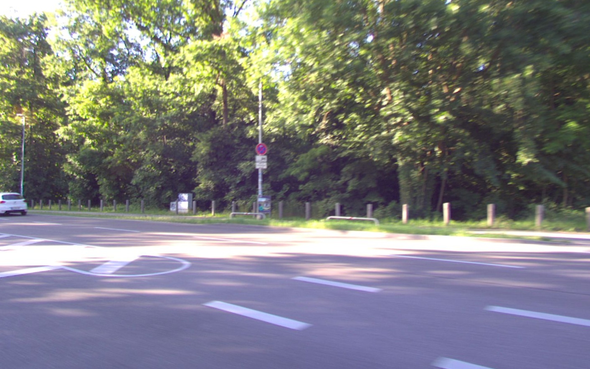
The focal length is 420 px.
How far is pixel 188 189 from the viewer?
3115 cm

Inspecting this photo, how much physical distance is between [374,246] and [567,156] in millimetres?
15846

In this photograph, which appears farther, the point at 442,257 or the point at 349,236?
the point at 349,236

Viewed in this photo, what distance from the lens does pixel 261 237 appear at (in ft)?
42.0

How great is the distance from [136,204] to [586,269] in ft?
100

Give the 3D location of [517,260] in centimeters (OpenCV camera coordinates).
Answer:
(443, 149, 883)

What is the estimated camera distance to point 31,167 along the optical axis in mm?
38441

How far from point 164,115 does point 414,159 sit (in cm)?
1869

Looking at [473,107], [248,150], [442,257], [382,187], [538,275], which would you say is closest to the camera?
[538,275]

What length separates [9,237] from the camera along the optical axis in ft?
44.1

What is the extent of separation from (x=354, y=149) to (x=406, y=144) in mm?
6541

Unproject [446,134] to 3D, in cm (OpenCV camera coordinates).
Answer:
(597, -191, 1721)

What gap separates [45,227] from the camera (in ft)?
55.5

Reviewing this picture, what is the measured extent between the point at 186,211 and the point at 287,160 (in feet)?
25.8

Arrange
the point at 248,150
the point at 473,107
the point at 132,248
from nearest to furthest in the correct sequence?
the point at 132,248 < the point at 473,107 < the point at 248,150

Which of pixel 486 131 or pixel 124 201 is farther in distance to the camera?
pixel 124 201

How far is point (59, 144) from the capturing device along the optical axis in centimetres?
4268

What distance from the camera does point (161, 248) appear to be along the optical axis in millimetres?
10608

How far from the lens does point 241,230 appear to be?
15170 mm

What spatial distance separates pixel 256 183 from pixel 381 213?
849 cm

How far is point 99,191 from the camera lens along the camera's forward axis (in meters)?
39.5

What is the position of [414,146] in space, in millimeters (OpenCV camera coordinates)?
(4628, -1457, 16871)

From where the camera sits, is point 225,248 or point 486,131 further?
point 486,131
